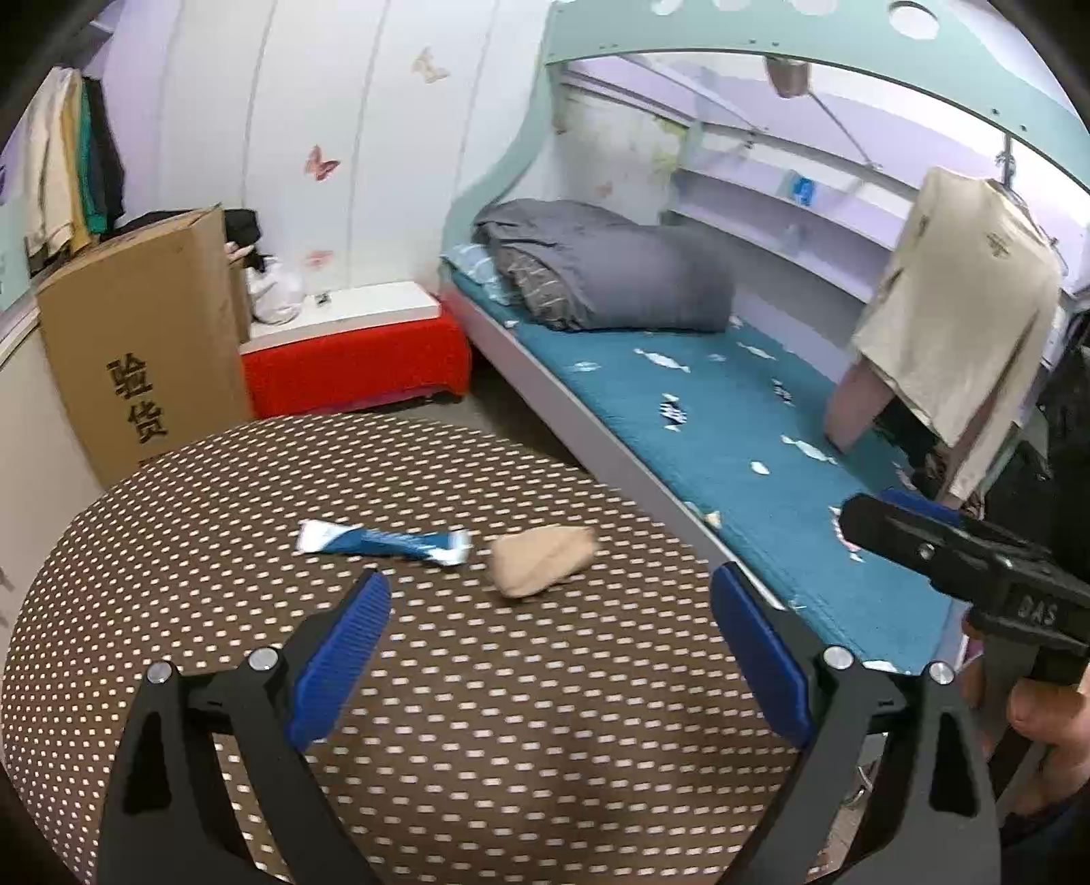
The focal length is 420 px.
Range to the beige scrap (centimetres)? -> 22.6 cm
Does a 5.8 cm opening suffice to grasp the beige scrap across its width? Answer yes or no. -> Yes
